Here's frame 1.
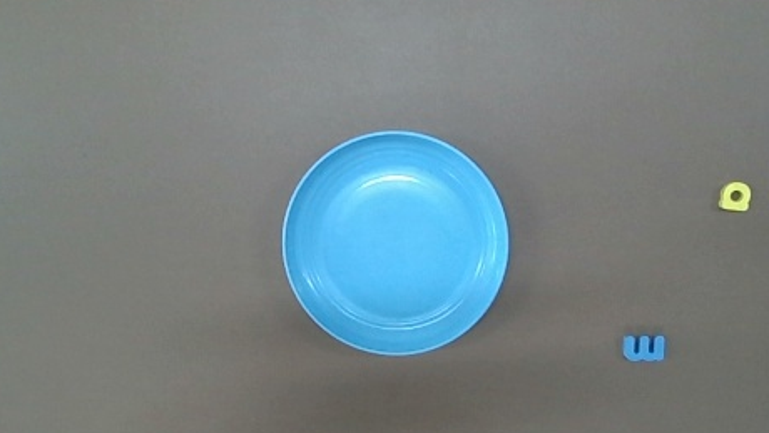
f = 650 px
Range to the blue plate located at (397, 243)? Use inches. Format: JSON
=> {"value_in": 23.0}
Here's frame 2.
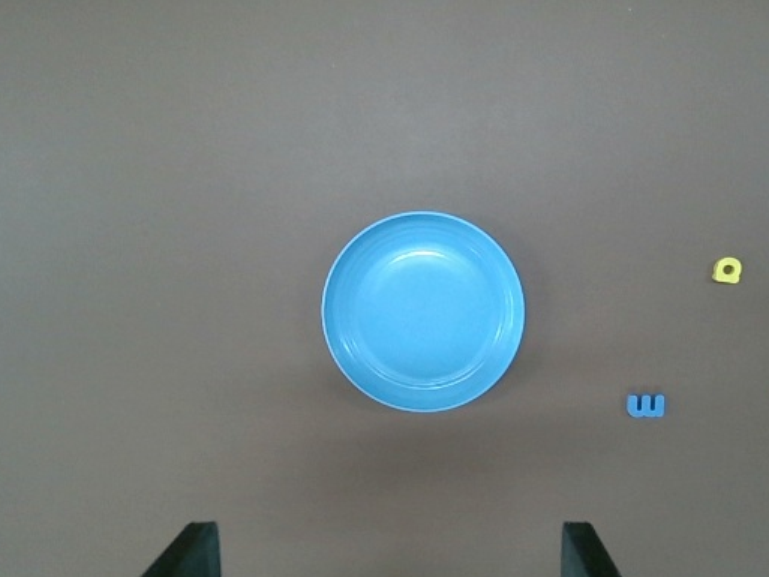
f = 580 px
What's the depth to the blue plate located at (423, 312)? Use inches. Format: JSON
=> {"value_in": 23.0}
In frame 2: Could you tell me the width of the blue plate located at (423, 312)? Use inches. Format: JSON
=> {"value_in": 7.8}
